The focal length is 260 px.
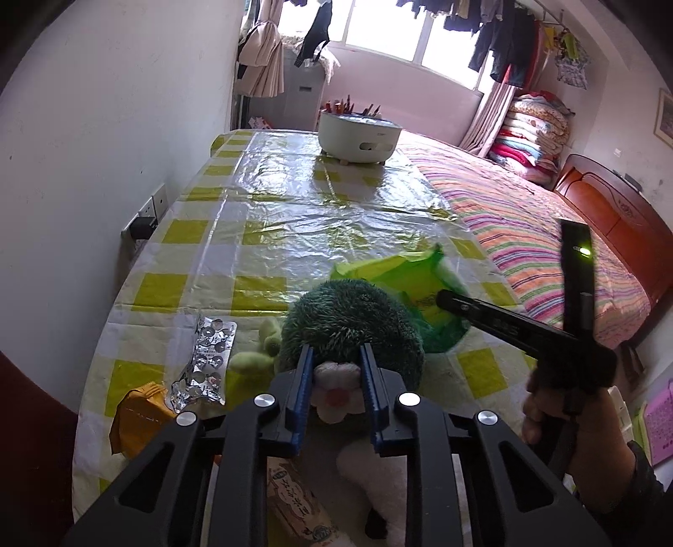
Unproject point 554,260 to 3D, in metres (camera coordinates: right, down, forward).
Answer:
(0.545, -0.063, 0.474)

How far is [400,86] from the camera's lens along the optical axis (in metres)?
1.932

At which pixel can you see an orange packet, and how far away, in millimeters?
(139, 417), 115 millimeters

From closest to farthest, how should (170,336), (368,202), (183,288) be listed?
(170,336)
(183,288)
(368,202)

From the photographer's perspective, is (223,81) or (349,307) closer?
(349,307)

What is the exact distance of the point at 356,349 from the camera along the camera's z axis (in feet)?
0.394

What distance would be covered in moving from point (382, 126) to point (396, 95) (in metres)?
2.166

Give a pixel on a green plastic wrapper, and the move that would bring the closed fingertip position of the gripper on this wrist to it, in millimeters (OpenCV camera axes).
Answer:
(396, 274), offset (53, -45, 96)

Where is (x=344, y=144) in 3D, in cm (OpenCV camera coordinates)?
(1.8, -32.8, 53.5)

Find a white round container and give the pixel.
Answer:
(358, 137)

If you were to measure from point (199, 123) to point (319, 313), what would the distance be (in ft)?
3.390

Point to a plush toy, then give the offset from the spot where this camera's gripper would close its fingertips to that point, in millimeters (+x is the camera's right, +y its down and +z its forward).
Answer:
[349,328], offset (7, -13, -3)

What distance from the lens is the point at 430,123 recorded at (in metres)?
2.227

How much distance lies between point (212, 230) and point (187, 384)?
0.703 ft

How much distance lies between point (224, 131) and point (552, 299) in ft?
4.985

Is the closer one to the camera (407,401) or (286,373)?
(407,401)

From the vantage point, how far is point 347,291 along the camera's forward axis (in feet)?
0.482

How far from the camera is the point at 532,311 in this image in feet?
1.169

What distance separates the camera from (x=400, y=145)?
0.937 meters

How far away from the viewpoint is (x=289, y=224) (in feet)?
1.150

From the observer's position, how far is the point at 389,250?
0.355 metres

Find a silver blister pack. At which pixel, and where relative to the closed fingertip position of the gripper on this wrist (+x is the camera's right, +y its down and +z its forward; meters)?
(206, 366), offset (-0.106, 0.031, 0.054)

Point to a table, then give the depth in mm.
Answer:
(261,211), 363 mm
